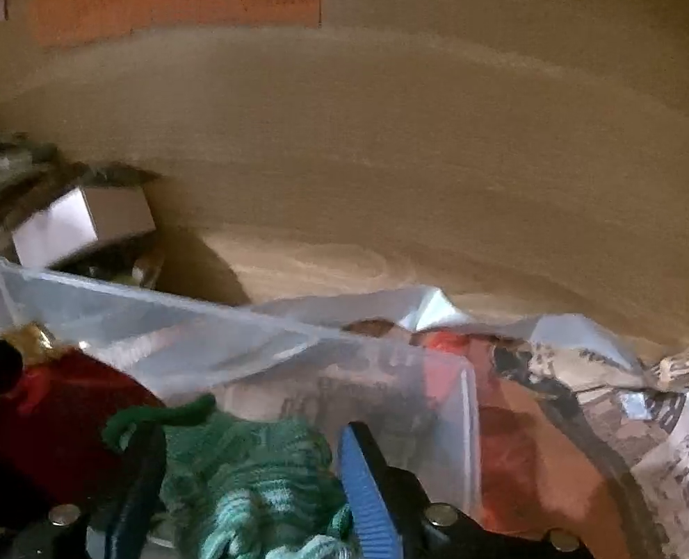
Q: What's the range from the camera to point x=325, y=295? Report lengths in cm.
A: 29.7 centimetres
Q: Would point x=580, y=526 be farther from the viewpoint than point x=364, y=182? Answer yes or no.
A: No
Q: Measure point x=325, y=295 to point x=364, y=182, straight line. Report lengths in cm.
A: 8.5 centimetres
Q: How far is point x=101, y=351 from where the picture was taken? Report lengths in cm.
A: 21.9 centimetres
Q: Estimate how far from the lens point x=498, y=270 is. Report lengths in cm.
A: 26.9 centimetres
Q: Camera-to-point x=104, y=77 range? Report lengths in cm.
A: 23.2 centimetres
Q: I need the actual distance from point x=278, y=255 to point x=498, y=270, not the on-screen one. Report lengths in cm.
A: 14.8 centimetres
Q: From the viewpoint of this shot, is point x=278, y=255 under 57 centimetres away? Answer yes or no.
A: Yes
